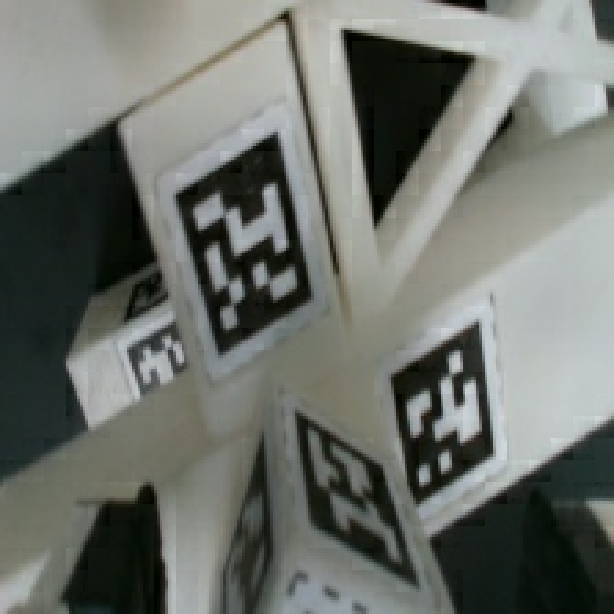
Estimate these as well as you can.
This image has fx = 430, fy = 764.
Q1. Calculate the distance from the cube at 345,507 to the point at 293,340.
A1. 24 mm.

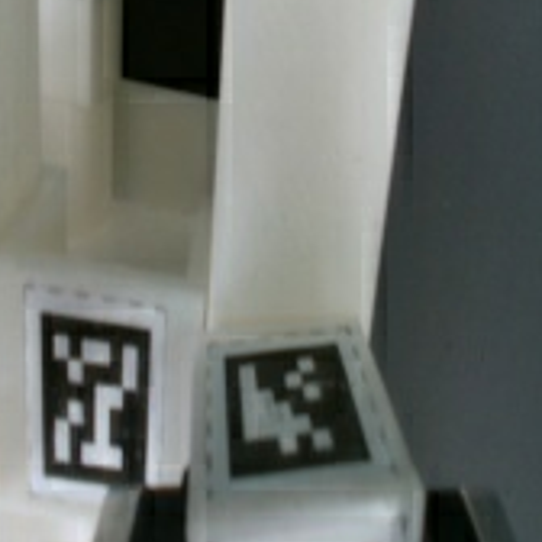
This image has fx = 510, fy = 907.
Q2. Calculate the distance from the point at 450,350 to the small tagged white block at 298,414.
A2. 156 mm.

